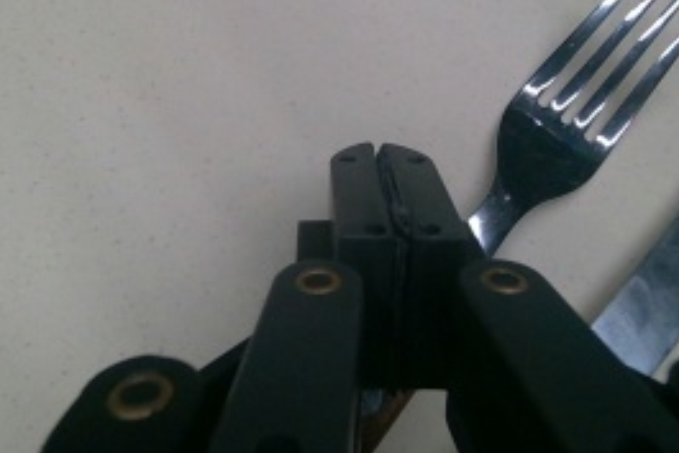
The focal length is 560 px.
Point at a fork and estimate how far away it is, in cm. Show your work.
Pixel: (552, 149)
Edge pixels: (537, 74), (621, 137)
Size in pixels = √((621 − 537)² + (137 − 74)²) = 105 px
Real size ≈ 2.4 cm
Distance = focal length × real size / size in pixels = 560 × 2.4 / 105 = 12.8 cm
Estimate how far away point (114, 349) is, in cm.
9.9
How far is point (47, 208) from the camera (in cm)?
10.7
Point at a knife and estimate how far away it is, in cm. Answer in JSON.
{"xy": [667, 290], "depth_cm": 10.8}
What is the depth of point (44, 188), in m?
0.11
